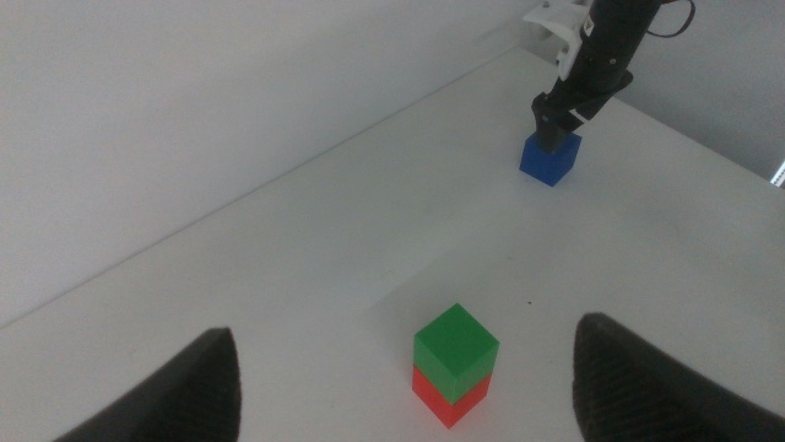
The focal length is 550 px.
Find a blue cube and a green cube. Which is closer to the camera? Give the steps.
Blue cube: at (543, 165), depth ~ 70.4 cm
Green cube: at (456, 348), depth ~ 43.8 cm
Compare the depths: 43.8 < 70.4
Answer: green cube
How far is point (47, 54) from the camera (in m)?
0.466
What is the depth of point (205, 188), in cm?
64.8
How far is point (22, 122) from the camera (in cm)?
48.5
